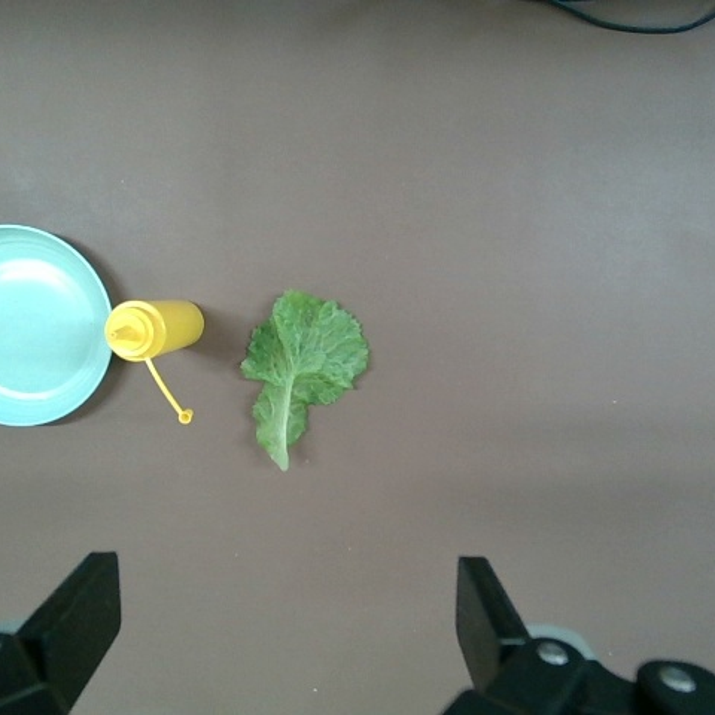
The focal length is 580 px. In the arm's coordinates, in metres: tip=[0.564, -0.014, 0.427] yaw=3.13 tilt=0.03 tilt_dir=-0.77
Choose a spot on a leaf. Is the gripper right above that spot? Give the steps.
Leaf: pixel (309, 350)
Spot straight below the gripper: (325, 380)
Offset right in the image ≈ -0.016 m
Offset up in the image ≈ 0.030 m
Image right, in the arm's axes = (cos(yaw), sin(yaw)) = (cos(3.13), sin(3.13)) = (-1.000, 0.012)
Image up, in the arm's axes = (-sin(yaw), cos(yaw)) = (-0.012, -1.000)
Move = offset right × image right + offset up × image up = -0.016 × (-1.000, 0.012) + 0.030 × (-0.012, -1.000) = (0.016, -0.030) m
New position = tip + move = (0.564, -0.014) + (0.016, -0.030) = (0.580, -0.044) m
Length of the move = √(0.016² + (-0.030)²) = 0.034 m
Lined up (within 0.02 m)? 0.034 ≥ 0.02, so no
